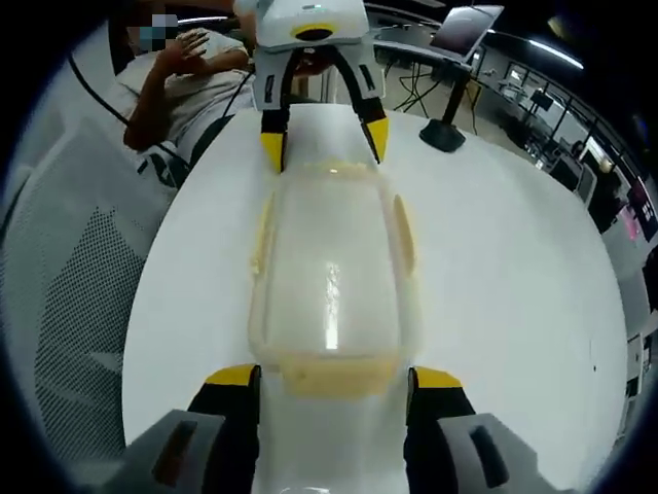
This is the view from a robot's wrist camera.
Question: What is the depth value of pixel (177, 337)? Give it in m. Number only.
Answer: 0.124

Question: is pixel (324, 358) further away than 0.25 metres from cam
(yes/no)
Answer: No.

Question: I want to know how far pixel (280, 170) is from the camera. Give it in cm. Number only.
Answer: 20.4

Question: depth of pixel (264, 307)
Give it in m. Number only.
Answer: 0.142

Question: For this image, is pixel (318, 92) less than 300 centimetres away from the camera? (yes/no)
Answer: Yes.

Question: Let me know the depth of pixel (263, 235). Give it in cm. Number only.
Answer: 16.8

